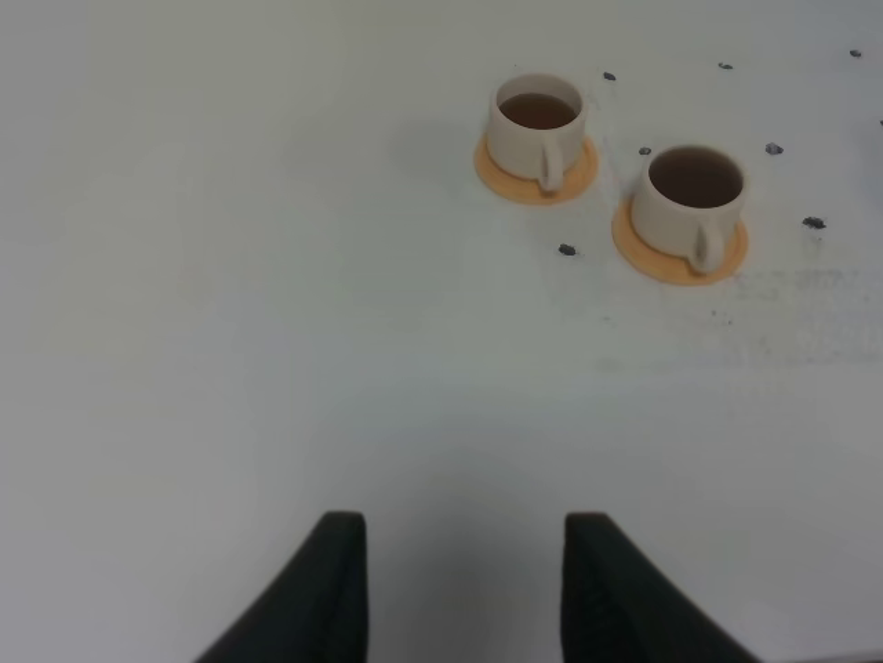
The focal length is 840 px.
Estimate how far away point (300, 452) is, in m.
0.413
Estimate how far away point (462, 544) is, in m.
0.381
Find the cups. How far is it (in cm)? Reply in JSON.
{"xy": [538, 125], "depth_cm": 52.1}
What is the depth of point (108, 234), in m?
0.508
